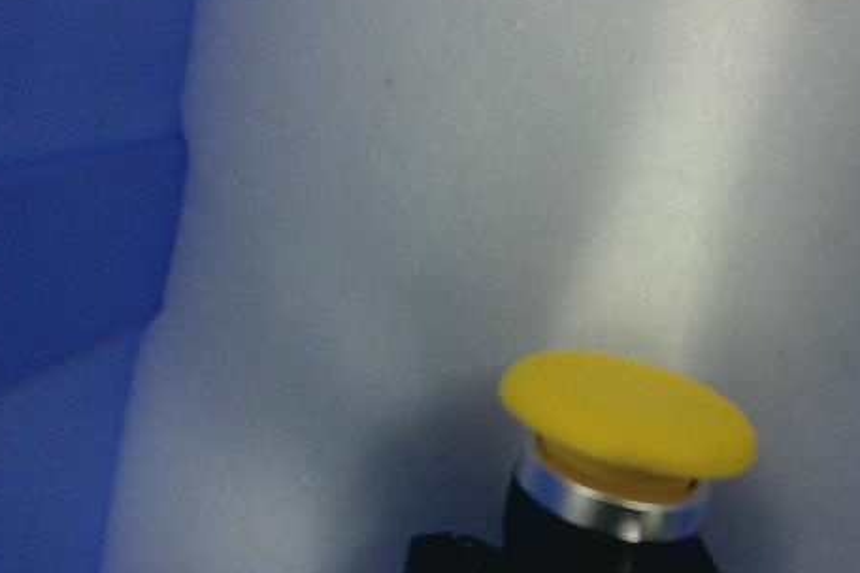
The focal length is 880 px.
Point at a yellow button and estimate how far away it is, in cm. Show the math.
Pixel: (634, 430)
Edges: (501, 389), (750, 466)
Size in pixels = sqrt((750 - 501)^2 + (466 - 389)^2) = 261 px
Real size ≈ 4.4 cm
Distance from the camera = focal length * real size / size in pixels = 880 * 4.4 / 261 = 14.8 cm
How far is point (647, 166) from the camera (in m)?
0.16
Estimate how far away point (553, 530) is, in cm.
13.9
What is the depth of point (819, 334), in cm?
16.0
